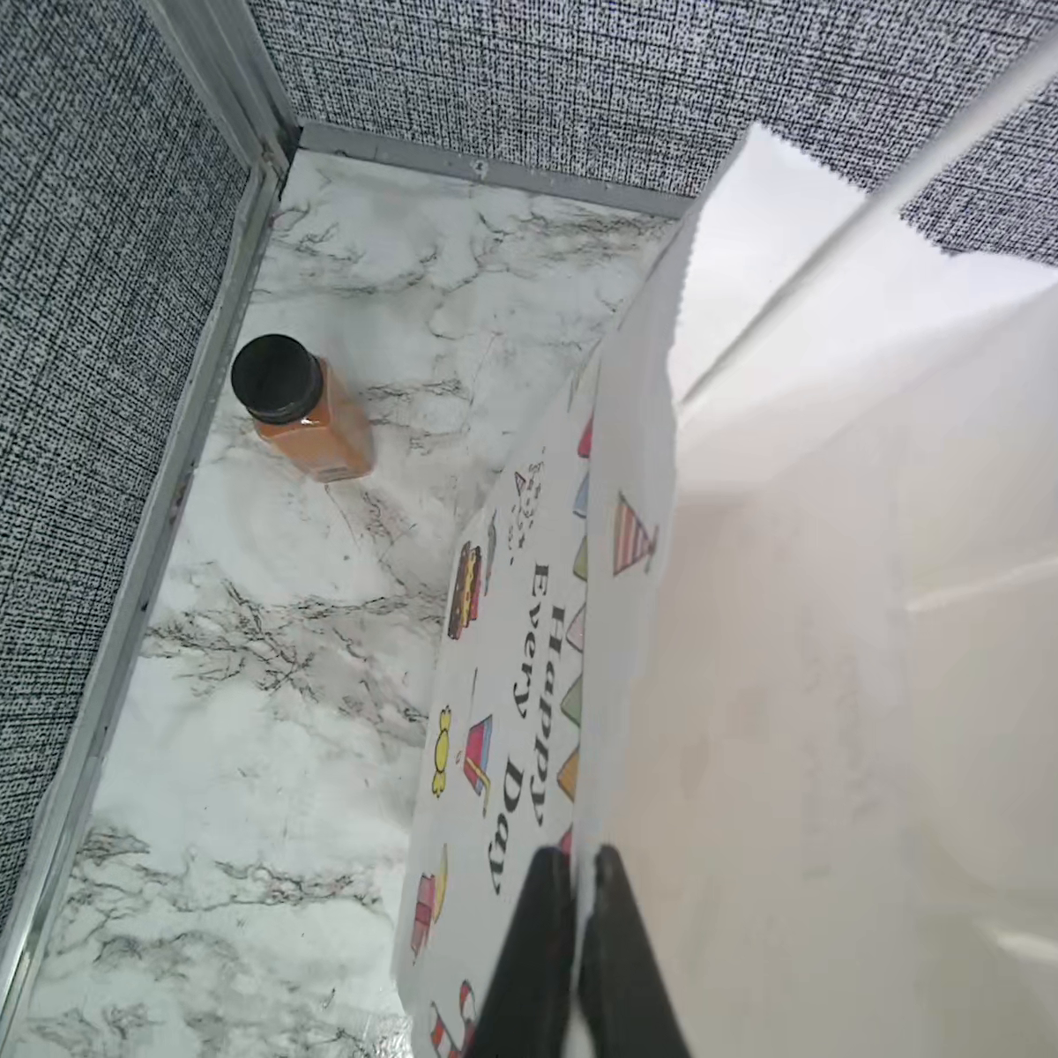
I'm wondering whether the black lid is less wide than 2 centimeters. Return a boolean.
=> false
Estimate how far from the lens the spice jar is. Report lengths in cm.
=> 31.8 centimeters
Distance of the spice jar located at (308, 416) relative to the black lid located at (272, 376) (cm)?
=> 2.5 centimeters
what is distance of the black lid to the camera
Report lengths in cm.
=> 30.6 centimeters
